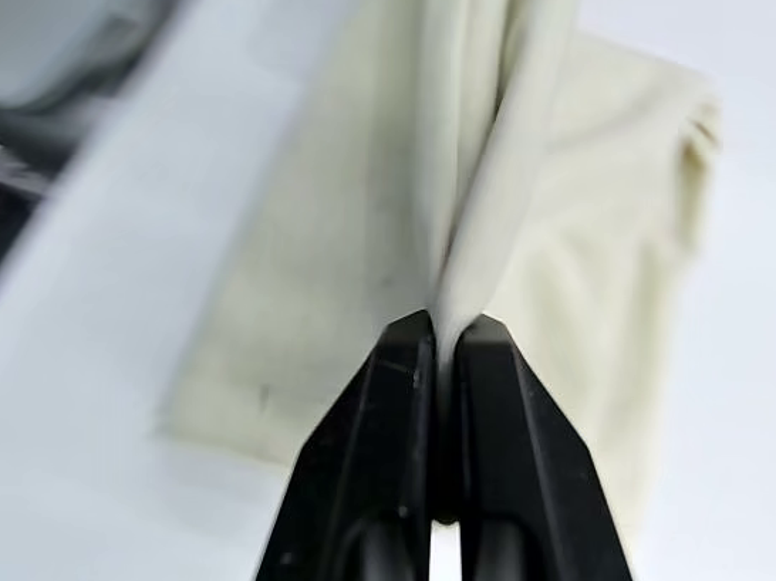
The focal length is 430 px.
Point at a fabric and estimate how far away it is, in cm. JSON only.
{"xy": [493, 161], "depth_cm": 9.8}
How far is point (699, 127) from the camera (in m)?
0.200
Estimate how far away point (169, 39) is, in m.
0.176
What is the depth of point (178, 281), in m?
0.155
